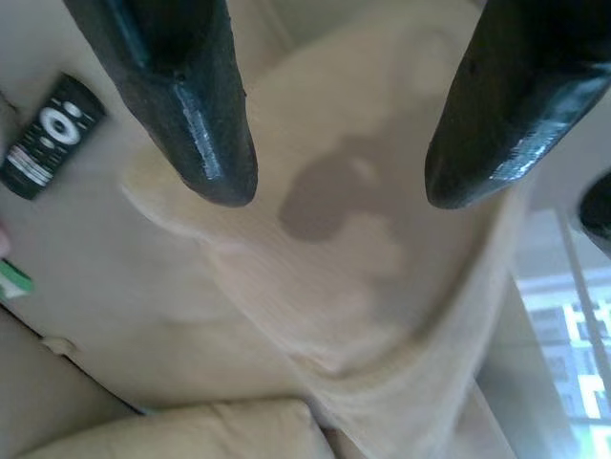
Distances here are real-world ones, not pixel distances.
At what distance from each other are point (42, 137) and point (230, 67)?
33.8 centimetres

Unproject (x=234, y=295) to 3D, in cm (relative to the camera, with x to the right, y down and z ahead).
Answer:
(-2.7, 2.1, 14.3)

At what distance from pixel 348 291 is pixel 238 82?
4.25 inches

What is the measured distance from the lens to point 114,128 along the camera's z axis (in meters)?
0.32

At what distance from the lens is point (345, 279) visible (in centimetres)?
15.9

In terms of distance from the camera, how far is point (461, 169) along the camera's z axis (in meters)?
0.09

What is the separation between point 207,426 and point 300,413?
136 mm

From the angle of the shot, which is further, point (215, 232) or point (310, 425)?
point (310, 425)

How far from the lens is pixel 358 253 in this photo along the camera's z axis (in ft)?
0.52

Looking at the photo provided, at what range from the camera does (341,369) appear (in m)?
0.19

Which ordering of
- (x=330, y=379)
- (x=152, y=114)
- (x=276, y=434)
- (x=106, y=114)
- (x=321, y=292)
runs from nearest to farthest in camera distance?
(x=152, y=114), (x=321, y=292), (x=330, y=379), (x=106, y=114), (x=276, y=434)

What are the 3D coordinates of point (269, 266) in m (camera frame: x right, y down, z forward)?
(-0.014, 0.011, 0.145)

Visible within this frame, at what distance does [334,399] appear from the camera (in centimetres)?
20.1

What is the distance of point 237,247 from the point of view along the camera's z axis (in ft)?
0.43

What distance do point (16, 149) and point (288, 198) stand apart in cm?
32.7

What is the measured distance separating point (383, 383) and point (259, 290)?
86 mm

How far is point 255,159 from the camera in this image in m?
0.10

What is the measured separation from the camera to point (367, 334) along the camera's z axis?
0.562ft

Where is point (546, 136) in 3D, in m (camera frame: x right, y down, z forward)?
(0.041, -0.017, 0.064)

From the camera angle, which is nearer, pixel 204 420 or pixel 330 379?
pixel 330 379

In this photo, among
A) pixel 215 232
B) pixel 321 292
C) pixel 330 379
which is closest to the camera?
pixel 215 232

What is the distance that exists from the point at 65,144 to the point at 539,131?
364mm

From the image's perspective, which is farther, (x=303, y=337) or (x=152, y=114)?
(x=303, y=337)
